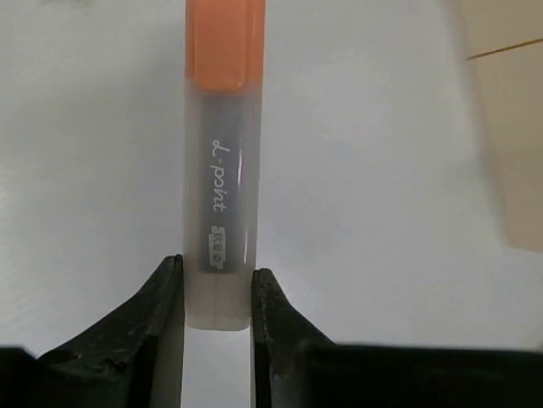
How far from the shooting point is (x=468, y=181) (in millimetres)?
388

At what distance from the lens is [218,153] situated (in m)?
0.140

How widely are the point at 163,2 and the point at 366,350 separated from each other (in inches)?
10.41

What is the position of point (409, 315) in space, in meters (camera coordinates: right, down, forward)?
(0.107, 0.087, 0.365)

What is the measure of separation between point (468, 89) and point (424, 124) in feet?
0.180

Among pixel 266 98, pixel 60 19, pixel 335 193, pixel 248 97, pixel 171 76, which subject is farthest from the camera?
pixel 335 193

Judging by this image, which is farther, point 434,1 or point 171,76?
point 434,1

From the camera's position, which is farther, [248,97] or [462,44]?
[462,44]

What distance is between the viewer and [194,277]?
0.463 feet

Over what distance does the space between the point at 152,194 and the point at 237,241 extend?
13.3cm

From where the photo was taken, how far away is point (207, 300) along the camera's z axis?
0.467 ft

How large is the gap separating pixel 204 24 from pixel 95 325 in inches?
3.52

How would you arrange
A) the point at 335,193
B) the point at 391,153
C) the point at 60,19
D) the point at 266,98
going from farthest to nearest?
1. the point at 391,153
2. the point at 335,193
3. the point at 266,98
4. the point at 60,19

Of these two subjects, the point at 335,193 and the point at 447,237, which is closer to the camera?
the point at 335,193

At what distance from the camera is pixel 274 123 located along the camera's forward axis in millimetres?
298

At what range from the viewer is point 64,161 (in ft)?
0.776

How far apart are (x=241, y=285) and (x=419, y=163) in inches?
10.06

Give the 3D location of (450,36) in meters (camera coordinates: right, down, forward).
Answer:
(0.136, -0.128, 0.368)

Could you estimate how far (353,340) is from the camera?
33.9 cm

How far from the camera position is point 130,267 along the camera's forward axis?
0.841ft

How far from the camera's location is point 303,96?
30.7 cm

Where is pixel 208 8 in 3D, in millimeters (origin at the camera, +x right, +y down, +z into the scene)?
(-18, -56, 134)

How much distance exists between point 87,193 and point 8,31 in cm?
8.8
